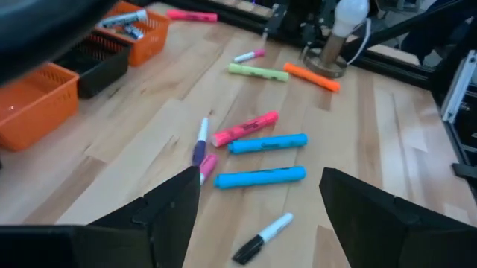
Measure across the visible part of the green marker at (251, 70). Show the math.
Real size ≈ 12.1 cm
Endpoints: (228, 67), (288, 77)
Size in pixels = √((288 − 228)² + (77 − 67)²) = 61 px
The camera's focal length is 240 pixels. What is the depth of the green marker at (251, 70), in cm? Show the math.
Depth = focal length × real size / size in pixels = 240 × 12.1 / 61 = 47.6 cm
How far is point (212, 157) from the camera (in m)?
0.316
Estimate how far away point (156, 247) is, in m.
0.063
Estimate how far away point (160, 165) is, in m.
0.308
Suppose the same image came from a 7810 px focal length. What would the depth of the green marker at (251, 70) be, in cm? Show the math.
Depth = focal length × real size / size in pixels = 7810 × 12.1 / 61 = 1549.2 cm
